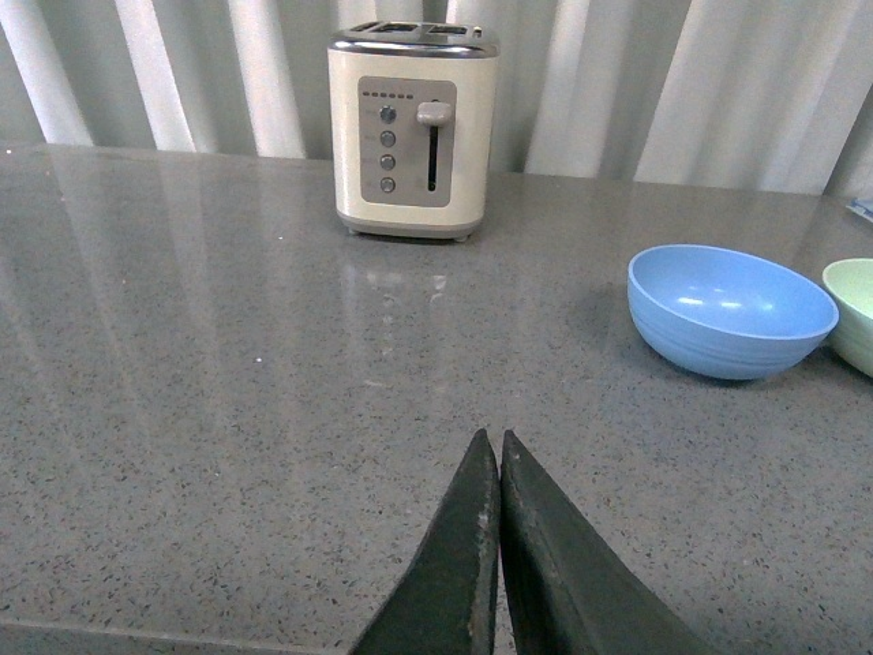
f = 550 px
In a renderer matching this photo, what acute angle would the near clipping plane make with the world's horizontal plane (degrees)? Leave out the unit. 58
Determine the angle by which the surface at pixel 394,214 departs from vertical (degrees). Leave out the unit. 2
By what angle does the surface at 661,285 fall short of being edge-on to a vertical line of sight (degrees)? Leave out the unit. 29
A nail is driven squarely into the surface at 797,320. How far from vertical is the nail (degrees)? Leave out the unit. 70
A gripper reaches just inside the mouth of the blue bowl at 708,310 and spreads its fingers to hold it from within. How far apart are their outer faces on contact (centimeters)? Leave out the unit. 13
